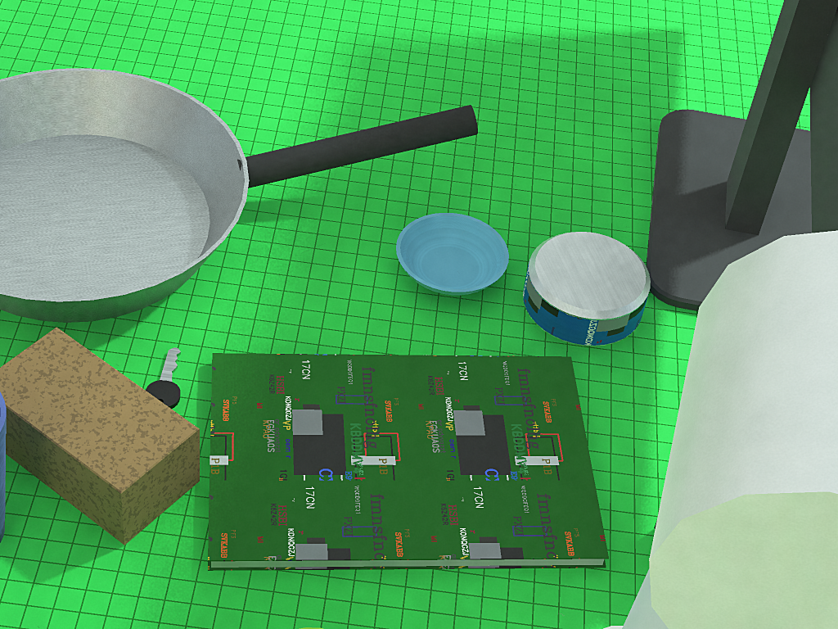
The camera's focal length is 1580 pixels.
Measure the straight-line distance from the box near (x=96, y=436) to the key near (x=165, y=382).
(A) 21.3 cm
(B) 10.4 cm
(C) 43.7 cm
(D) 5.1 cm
(B)
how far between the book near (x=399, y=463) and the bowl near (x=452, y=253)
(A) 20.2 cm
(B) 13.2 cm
(A)
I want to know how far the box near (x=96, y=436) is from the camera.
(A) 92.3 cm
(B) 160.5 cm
(A)
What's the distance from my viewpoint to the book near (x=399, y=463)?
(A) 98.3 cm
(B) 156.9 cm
(A)
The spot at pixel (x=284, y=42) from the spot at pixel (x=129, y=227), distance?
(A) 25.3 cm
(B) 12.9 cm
(A)
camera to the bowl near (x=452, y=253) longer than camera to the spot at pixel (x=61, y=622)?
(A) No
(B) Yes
(B)
